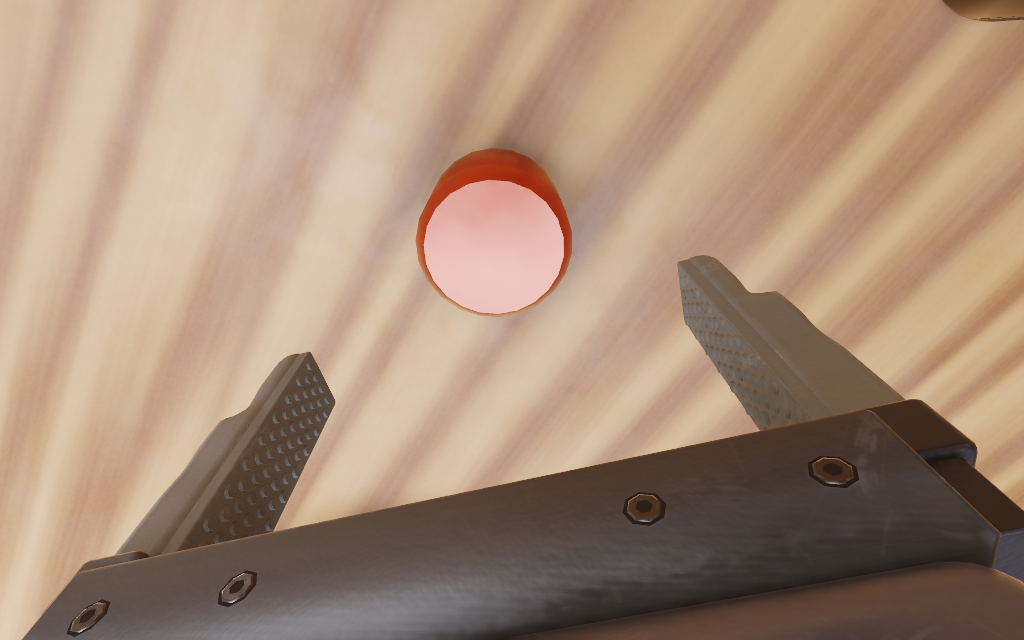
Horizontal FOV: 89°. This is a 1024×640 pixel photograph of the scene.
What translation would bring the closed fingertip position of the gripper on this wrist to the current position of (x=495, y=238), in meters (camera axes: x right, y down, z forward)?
(-0.002, -0.037, 0.049)

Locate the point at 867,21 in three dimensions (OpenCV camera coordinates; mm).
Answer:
(149, -125, 217)

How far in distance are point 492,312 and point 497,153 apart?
69 mm

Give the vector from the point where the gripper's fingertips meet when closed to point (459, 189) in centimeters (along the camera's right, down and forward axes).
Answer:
(-1.5, -5.4, 4.0)

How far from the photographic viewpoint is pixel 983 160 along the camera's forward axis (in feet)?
0.799

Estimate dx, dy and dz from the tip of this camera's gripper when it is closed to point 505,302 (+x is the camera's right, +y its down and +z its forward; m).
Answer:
(0.002, -0.012, 0.061)

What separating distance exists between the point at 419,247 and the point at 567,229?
6.0 cm

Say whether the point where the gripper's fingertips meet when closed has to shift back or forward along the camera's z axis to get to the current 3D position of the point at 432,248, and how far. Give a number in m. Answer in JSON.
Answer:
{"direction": "forward", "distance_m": 0.050}

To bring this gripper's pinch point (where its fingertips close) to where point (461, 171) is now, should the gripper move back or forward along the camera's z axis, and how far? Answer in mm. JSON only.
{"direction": "forward", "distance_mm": 46}

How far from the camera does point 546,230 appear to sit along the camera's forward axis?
0.668 feet

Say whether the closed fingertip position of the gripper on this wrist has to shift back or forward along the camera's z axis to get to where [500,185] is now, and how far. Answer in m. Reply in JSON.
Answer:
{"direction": "forward", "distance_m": 0.039}

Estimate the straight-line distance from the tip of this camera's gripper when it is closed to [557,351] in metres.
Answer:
0.134

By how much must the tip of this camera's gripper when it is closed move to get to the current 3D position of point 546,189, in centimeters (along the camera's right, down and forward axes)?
(1.8, -5.5, 4.5)

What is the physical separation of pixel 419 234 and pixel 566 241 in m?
0.059

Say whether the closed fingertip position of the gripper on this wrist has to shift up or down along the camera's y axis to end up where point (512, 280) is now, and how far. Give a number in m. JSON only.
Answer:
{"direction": "up", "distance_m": 0.021}

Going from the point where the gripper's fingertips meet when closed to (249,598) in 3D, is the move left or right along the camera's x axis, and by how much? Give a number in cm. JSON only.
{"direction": "left", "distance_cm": 2.7}

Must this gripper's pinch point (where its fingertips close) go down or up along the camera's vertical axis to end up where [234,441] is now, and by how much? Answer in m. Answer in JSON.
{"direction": "down", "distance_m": 0.023}

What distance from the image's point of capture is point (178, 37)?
215 millimetres

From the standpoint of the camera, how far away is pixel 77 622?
65mm

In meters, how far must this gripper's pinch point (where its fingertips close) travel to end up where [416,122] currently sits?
0.126
